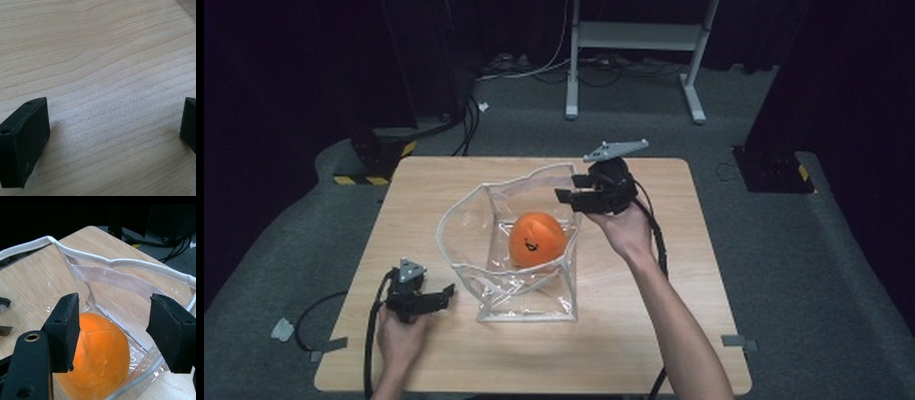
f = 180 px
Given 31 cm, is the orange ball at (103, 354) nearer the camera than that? Yes
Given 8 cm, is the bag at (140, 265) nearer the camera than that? No
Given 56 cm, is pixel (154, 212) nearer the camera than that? No
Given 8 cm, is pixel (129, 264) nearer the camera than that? No
